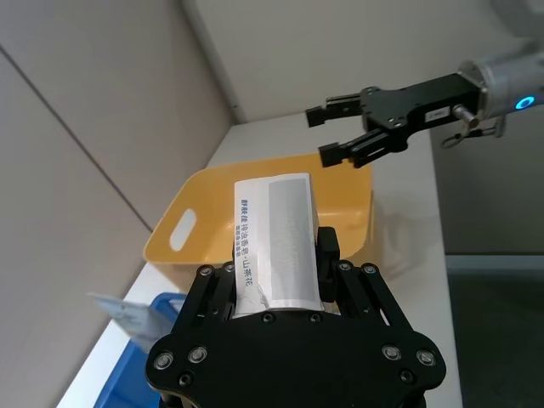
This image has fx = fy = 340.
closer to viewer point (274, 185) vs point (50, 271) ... point (274, 185)
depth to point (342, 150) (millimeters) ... 285
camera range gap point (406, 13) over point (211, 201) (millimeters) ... 101
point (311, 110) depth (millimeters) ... 343
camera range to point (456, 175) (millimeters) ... 937
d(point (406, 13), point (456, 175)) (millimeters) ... 469
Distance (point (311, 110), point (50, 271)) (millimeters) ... 414
